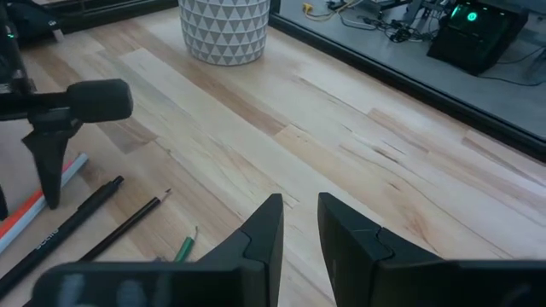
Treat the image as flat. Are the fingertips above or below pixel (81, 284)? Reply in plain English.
The fingertips appear above pixel (81, 284) in the image.
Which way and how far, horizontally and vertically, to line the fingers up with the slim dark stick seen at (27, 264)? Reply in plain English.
To point right at the slim dark stick seen at (27, 264), I need to shift 0.191 m to the left and 0.091 m down.
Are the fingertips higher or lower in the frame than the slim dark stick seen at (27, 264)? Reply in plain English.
In the frame, the fingertips appear higher than the slim dark stick seen at (27, 264).
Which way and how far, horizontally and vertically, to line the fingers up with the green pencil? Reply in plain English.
To point right at the green pencil, I need to shift 0.083 m to the left and 0.097 m down.
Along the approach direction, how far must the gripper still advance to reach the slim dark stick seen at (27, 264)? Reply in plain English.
Along where the gripper points, the separation between its tips and the slim dark stick seen at (27, 264) is 0.064 m.
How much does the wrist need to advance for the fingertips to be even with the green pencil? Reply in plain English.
Along the tool axis, the green pencil sits beyond the tool tip by 0.086 m.
